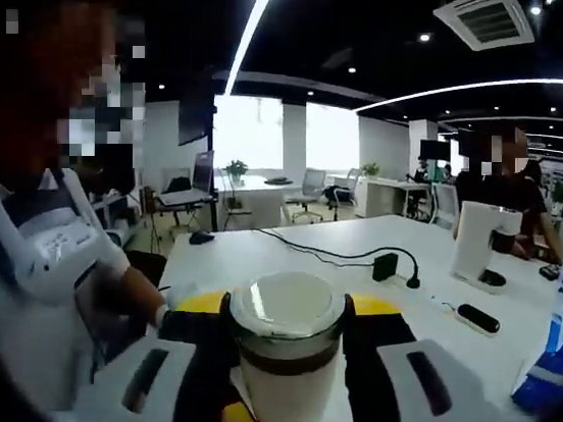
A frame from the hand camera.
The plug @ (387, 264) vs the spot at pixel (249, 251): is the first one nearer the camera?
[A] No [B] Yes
B
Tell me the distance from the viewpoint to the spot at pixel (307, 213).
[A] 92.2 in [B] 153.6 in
B
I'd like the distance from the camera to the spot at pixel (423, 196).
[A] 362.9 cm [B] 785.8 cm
A
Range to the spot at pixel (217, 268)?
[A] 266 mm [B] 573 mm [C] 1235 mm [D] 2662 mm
B
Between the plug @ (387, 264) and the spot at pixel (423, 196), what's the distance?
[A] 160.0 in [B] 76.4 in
A
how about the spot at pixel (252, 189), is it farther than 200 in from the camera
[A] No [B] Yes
A
